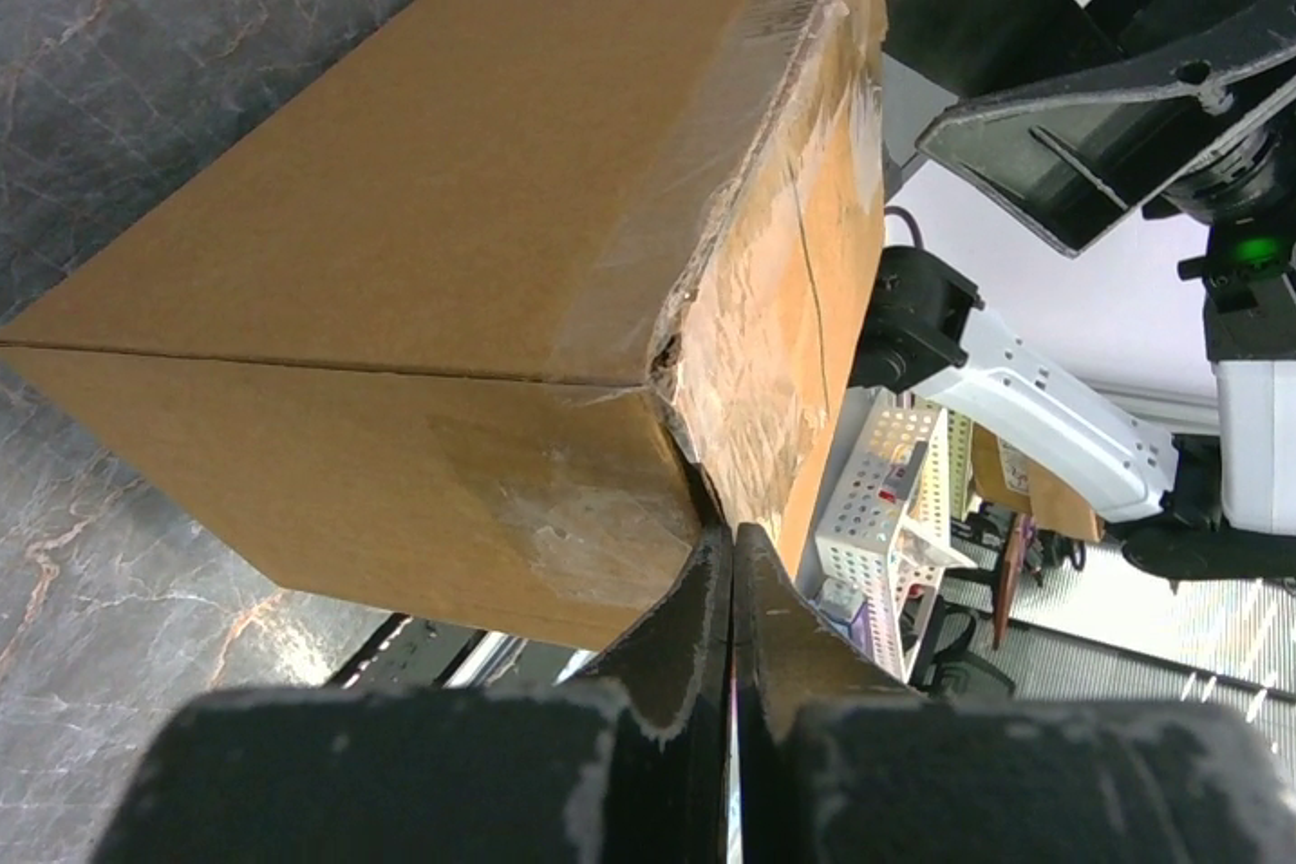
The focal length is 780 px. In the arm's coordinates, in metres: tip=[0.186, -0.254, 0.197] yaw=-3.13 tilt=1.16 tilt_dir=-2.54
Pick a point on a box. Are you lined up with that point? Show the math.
Box: pixel (488, 304)
Where the gripper would land if it went straight down: (170, 399)
Error right in the image ≈ -0.019 m (as if seen from straight overhead; perspective puts the point's pixel right of the landing spot)
Error up in the image ≈ 0.043 m
Image right, in the arm's axes = (cos(yaw), sin(yaw)) = (cos(-3.13), sin(-3.13)) = (-1.000, -0.012)
Image up, in the arm's axes = (-sin(yaw), cos(yaw)) = (0.012, -1.000)
Move = error right · image right + error up · image up = -0.019 · (-1.000, -0.012) + 0.043 · (0.012, -1.000) = (0.020, -0.043) m
Goal = tip + move = (0.186, -0.254) + (0.020, -0.043) = (0.206, -0.297) m
Length of the move = √(0.020² + (-0.043)²) = 0.047 m
Lined up (within 0.02 m)? 0.047 ≥ 0.02, so no
